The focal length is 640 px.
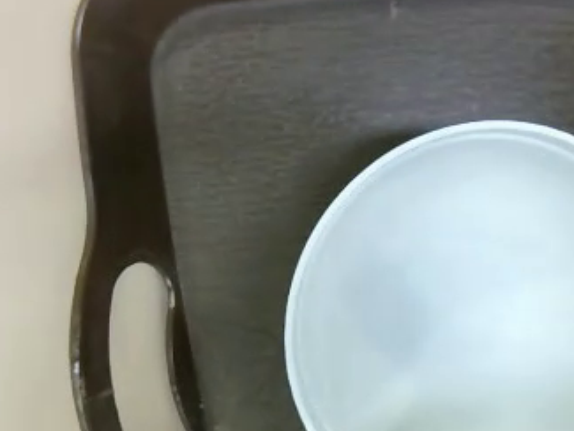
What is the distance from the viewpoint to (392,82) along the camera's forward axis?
0.697ft

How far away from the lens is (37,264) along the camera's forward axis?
0.695 feet

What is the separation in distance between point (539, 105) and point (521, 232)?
4.7 centimetres

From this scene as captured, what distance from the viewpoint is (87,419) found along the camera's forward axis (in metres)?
0.209

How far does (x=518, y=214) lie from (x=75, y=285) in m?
0.154

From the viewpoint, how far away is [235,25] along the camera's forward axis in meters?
0.210

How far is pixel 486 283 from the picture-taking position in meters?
0.211

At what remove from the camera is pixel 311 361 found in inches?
8.02

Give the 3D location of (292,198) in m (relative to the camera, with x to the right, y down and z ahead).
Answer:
(0.002, -0.006, 0.215)

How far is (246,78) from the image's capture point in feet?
0.693

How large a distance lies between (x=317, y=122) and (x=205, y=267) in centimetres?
6.1

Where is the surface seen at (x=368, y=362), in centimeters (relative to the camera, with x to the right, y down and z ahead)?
(2.7, 4.9, 21.0)

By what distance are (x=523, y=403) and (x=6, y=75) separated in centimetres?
21.7

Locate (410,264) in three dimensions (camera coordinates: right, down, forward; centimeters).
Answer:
(4.1, 1.6, 21.0)

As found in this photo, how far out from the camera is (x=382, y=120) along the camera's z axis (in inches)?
8.40

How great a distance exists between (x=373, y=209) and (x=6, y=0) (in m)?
0.148

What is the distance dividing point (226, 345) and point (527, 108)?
13.5 cm

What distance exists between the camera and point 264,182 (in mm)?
215
